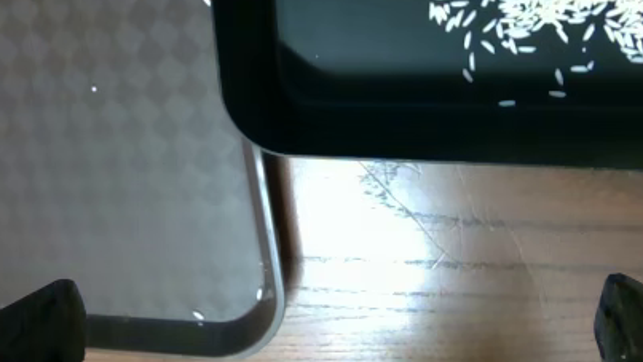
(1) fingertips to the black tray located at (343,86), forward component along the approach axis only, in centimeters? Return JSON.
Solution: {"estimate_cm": 14.0}
